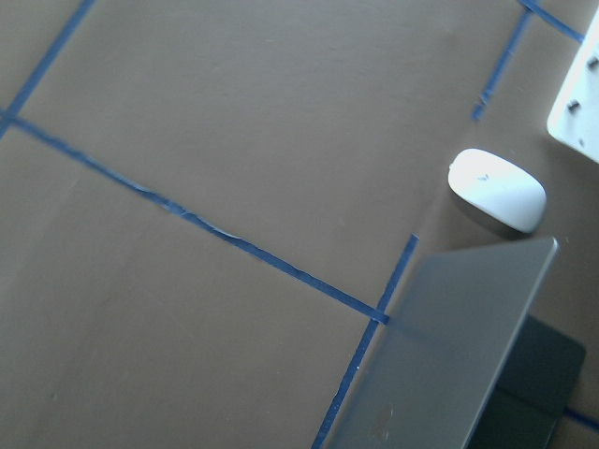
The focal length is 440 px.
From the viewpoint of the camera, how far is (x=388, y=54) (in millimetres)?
464

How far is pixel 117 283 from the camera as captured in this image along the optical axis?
1.318 feet

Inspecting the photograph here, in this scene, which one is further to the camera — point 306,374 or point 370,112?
point 370,112

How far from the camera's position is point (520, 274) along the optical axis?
262 millimetres

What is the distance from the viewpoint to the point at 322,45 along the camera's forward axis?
0.452 m

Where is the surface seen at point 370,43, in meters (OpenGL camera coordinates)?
(0.074, 0.195, -0.462)

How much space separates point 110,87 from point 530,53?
453 mm

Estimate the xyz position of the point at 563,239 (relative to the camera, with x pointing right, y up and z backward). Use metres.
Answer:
(0.292, -0.014, -0.481)

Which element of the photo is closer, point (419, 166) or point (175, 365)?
point (175, 365)

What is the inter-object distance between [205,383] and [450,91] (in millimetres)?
393

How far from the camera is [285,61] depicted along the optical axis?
0.444 meters

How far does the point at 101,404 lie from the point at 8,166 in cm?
23.2

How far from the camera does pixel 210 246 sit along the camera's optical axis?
0.418 meters

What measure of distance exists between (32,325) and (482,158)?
46.4 cm

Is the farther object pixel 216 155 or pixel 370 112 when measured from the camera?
pixel 370 112

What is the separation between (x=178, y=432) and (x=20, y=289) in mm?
193

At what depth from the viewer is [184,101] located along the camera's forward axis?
1.393ft

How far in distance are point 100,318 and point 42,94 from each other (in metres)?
0.215

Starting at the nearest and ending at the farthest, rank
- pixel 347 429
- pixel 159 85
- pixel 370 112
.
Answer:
1. pixel 347 429
2. pixel 159 85
3. pixel 370 112

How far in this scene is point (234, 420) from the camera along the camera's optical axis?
0.410m

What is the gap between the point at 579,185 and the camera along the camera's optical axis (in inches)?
19.29

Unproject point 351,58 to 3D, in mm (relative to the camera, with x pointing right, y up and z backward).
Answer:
(54, 177, -457)

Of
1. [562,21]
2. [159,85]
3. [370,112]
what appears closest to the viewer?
[159,85]
